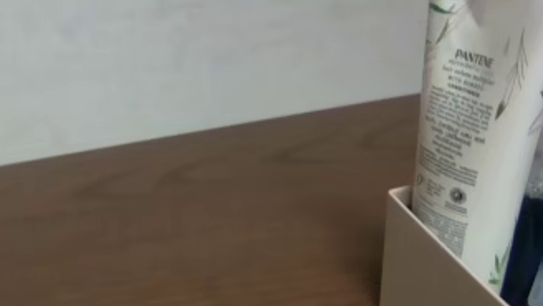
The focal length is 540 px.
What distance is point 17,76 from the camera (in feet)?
1.773

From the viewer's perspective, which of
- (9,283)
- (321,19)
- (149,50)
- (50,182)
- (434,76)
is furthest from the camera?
(321,19)

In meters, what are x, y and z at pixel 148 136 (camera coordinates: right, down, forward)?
(-0.142, -0.019, 0.609)

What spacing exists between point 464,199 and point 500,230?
2.4cm

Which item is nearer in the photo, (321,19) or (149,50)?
(149,50)

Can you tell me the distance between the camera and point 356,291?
1.213ft

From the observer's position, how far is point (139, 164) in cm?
55.8

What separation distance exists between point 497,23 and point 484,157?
0.185 feet

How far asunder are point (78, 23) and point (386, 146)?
33.6cm

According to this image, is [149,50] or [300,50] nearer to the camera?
[149,50]

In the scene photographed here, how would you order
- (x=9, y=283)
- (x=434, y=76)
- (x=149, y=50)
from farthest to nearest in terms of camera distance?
(x=149, y=50)
(x=9, y=283)
(x=434, y=76)

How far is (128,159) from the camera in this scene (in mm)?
572

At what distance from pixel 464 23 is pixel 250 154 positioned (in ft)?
1.101

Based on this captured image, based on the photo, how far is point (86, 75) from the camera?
561mm

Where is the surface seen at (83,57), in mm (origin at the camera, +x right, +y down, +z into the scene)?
(-197, -100, 553)

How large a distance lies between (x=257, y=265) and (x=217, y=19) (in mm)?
292

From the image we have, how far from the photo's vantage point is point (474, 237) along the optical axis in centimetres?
26.6

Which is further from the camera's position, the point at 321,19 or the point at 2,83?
the point at 321,19

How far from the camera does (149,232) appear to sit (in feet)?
1.457

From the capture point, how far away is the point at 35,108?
1.836 ft

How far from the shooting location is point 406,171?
51.9 cm

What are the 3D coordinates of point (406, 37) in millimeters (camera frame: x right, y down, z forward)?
(152, -131, 652)

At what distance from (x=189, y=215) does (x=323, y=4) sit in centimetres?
28.7
